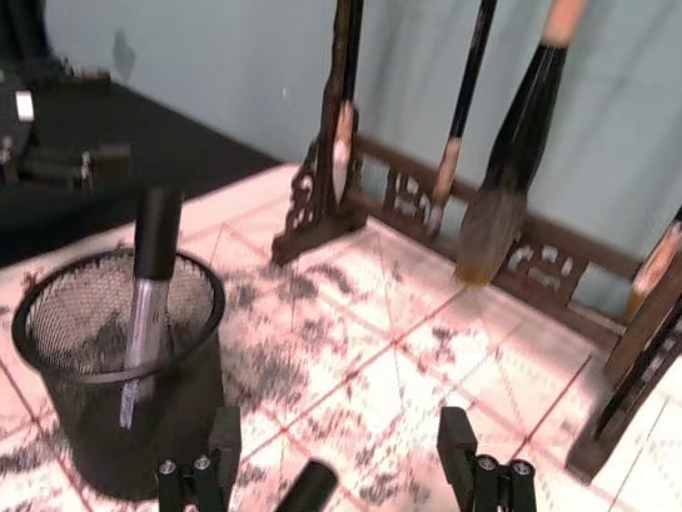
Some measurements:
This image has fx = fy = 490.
**Question:** How far off is point <630, 170> from whoever took this picture?
**Answer:** Roughly 343 mm.

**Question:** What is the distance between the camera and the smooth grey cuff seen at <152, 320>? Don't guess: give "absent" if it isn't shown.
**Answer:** absent

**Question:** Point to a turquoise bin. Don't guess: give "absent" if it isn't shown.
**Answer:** absent

**Question:** Check: the pen holder seen at <127, 381> nearer than 400 mm to camera? Answer yes or no. Don't guess: give "absent" if it isn't shown.
**Answer:** Yes.

